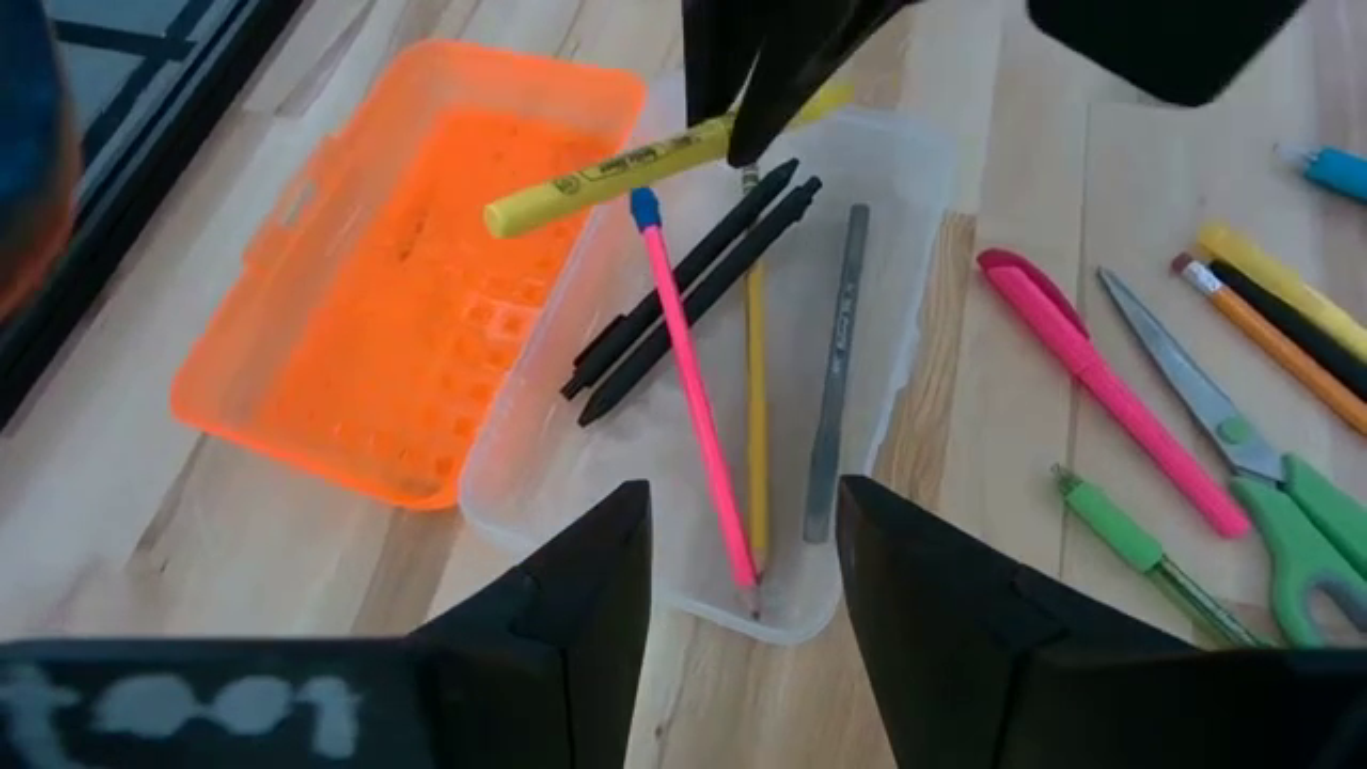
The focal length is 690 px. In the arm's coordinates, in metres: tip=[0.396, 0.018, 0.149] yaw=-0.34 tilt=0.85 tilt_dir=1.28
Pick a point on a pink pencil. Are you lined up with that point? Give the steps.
Pink pencil: pixel (695, 398)
Going straight down, the gripper lands at: (749, 638)
Error right in the image ≈ -0.016 m
Error up in the image ≈ 0.089 m
Image right, in the arm's axes = (cos(yaw), sin(yaw)) = (cos(-0.34), sin(-0.34)) = (0.943, -0.333)
Image up, in the arm's axes = (-sin(yaw), cos(yaw)) = (0.333, 0.943)
Move = error right × image right + error up × image up = -0.016 × (0.943, -0.333) + 0.089 × (0.333, 0.943) = (0.015, 0.089) m
Target = tip + move = (0.396, 0.018) + (0.015, 0.089) = (0.411, 0.107) m
Length of the move = √(0.015² + 0.089²) = 0.090 m
Lined up (within 0.02 m)? 0.090 ≥ 0.02, so no
